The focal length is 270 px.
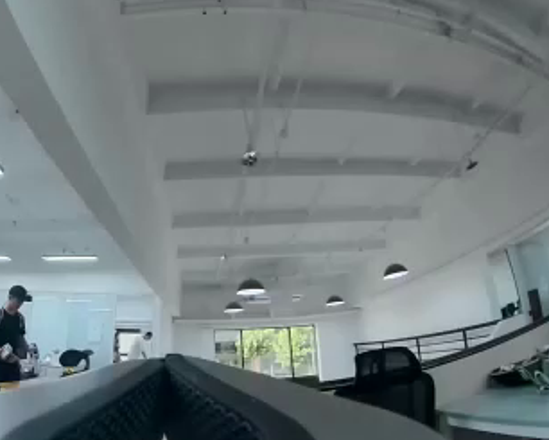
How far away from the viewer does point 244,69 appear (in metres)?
2.58

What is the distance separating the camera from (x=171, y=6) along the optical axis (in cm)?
161.0

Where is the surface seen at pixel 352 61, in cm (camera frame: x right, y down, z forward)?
(89.8, -159.7, 277.2)

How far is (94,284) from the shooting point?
16.870ft

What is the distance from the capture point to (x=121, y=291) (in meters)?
5.33

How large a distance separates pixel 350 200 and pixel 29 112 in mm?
5684

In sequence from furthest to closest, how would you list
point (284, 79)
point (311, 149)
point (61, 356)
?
point (311, 149), point (284, 79), point (61, 356)

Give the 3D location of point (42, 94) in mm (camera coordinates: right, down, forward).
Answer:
(-871, -533, 753)

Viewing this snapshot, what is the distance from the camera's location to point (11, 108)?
198.2 cm

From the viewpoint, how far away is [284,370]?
670.3cm

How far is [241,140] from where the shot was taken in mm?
3676

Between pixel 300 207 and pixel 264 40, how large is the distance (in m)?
3.75

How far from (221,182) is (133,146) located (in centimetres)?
220.3

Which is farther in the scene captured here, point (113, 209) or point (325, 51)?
point (325, 51)

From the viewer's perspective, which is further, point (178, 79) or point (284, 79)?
point (284, 79)

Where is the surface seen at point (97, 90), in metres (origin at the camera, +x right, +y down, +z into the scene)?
(-0.981, -0.801, 1.285)

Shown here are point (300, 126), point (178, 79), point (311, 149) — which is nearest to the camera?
point (178, 79)

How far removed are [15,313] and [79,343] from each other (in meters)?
3.32

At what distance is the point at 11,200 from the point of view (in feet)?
11.21

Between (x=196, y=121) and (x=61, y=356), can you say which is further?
(x=196, y=121)

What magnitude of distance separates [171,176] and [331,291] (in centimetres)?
600.6

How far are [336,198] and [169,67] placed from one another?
411.4cm

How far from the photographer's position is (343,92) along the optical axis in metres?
3.17
